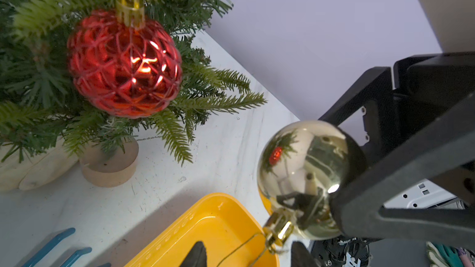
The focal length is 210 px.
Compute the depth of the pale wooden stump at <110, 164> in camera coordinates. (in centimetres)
Approximately 30.7 cm.
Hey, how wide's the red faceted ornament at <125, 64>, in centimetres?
Looks like 5.1 cm.
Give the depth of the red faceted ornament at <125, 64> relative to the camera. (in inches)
It's about 3.8 in away.
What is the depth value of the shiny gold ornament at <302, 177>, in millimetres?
Estimated at 94 mm.
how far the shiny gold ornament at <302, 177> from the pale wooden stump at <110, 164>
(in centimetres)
Close to 31.6 cm.
